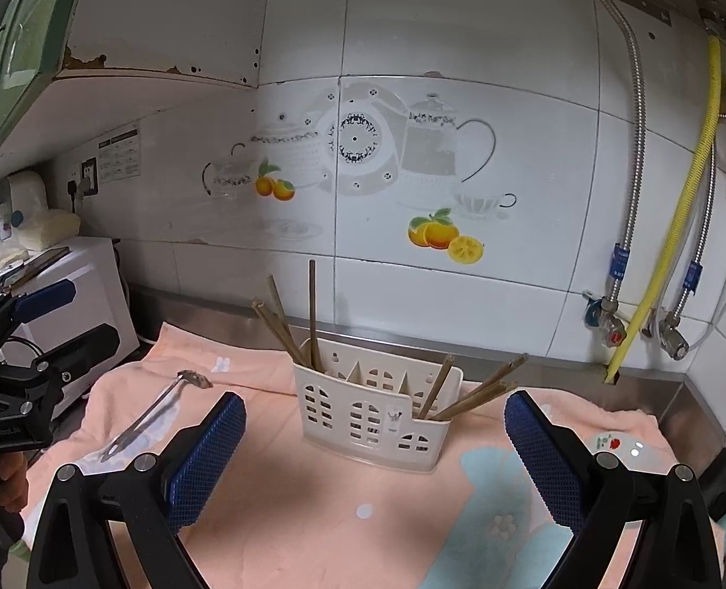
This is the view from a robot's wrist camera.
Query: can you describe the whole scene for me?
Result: a white slotted caddy holding some wooden sticks stands on a peach cloth spread over a counter, with a metal ladle-like utensil lying to its left. behind it is a tiled wall decorated with teapots, cups and oranges, with hoses and a yellow pipe on the right. dark gripper fingers show at the bottom of the view.
Query: Give an estimate of the distance between the white slotted utensil caddy at pixel 374,409 and the metal spoon at pixel 193,378.
Result: Estimated: 323 millimetres.
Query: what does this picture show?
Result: it shows a gripper's view of a kitchen counter covered with a peach cloth, with a white slotted caddy of wooden sticks in front of a tiled wall.
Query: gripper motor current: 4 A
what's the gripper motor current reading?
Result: the gripper motor current is 4 A.
